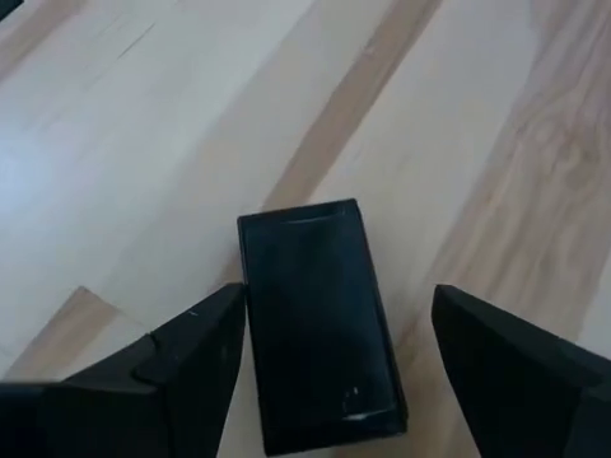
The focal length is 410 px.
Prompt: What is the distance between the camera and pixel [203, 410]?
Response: 0.075 meters

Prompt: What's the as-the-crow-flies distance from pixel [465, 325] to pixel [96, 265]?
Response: 0.103 meters

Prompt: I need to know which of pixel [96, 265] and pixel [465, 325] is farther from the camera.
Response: pixel [96, 265]

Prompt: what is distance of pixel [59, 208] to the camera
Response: 0.129 meters

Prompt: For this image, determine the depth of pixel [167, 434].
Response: 0.060 meters

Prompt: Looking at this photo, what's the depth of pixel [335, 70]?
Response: 0.149 meters

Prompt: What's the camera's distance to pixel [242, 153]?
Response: 0.136 meters

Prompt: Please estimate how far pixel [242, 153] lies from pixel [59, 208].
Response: 0.060 meters

